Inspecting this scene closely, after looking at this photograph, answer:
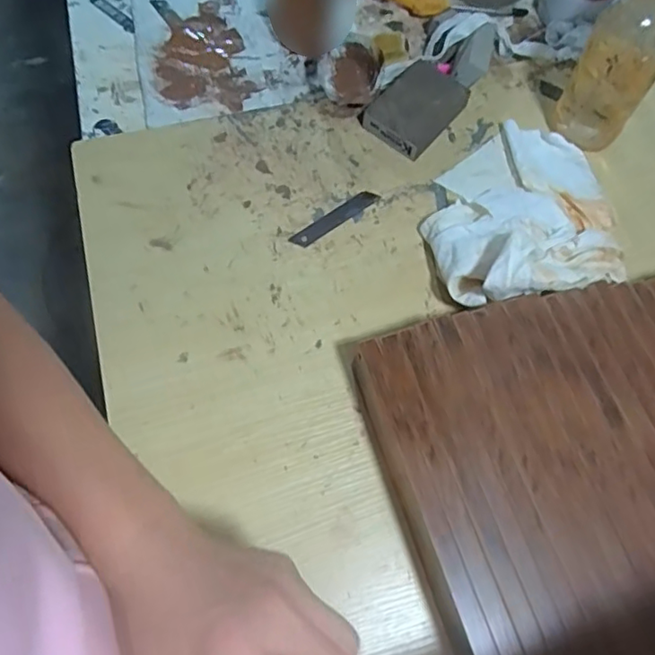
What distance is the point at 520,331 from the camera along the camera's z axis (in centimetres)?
48.1

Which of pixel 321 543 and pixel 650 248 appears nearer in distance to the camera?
pixel 321 543

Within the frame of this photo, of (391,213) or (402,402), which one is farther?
(391,213)

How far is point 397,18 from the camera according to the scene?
0.709m

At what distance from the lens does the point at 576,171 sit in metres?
0.609

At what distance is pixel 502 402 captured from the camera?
0.460 meters

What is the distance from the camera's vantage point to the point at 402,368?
465 millimetres

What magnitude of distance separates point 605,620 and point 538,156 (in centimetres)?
42.1

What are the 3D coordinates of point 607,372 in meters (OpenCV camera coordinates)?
(0.220, 0.035, 0.475)

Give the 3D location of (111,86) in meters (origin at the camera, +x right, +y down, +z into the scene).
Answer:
(-0.234, -0.262, 0.645)

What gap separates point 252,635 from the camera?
11.15 inches

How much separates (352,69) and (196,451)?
0.429 m

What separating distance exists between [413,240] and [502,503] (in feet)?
0.841

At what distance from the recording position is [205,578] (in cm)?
30.9

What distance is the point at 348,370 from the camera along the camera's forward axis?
20.80 inches

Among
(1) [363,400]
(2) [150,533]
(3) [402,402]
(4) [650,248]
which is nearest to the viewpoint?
(2) [150,533]

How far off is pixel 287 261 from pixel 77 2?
1.388ft

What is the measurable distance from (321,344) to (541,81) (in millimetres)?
402

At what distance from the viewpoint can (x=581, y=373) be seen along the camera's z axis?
0.473 metres

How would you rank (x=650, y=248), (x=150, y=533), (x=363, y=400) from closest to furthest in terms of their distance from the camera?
(x=150, y=533) → (x=363, y=400) → (x=650, y=248)

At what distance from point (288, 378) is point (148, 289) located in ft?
0.491

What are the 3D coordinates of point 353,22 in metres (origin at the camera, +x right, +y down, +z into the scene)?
(0.031, -0.374, 0.716)

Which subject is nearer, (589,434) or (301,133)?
(589,434)
